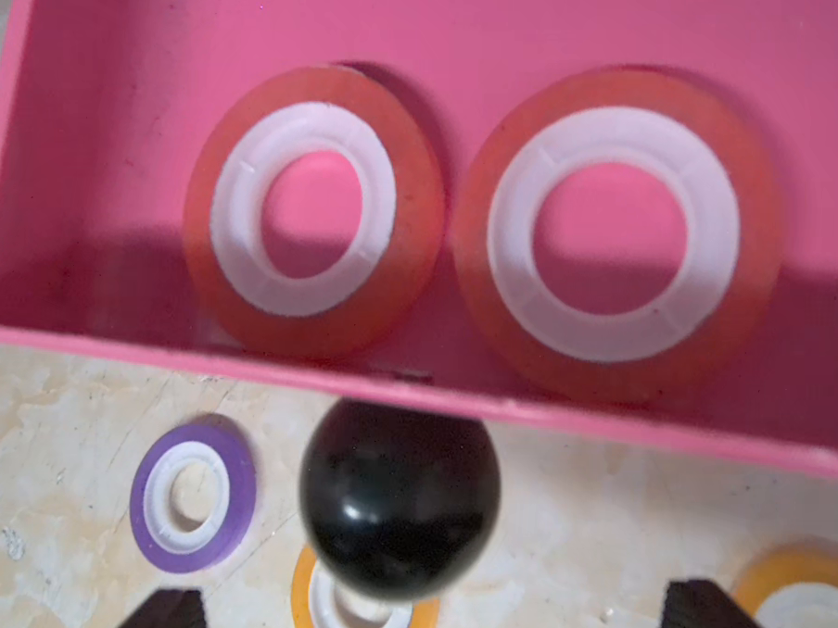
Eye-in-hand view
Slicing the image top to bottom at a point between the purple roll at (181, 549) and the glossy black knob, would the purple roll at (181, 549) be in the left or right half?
left
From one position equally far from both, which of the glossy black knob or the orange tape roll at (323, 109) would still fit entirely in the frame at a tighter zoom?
the glossy black knob
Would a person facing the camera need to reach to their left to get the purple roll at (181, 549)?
no
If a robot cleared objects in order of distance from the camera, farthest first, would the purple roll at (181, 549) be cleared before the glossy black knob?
yes
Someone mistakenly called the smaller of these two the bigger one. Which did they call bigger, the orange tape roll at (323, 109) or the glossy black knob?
the glossy black knob
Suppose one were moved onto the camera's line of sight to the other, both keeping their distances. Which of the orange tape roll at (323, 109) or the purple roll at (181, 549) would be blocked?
the purple roll
